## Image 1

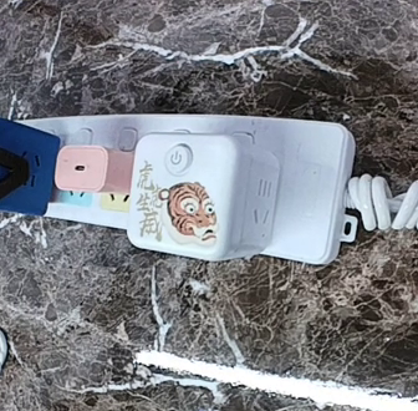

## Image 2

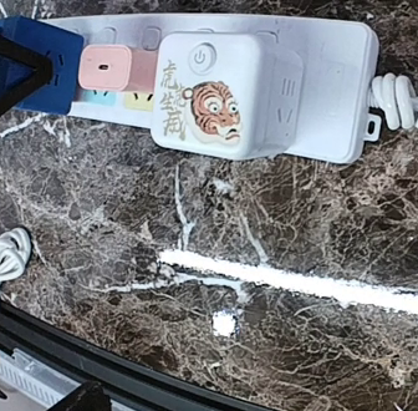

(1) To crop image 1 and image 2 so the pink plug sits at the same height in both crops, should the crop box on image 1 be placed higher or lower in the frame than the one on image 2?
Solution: lower
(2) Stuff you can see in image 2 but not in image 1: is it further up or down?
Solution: down
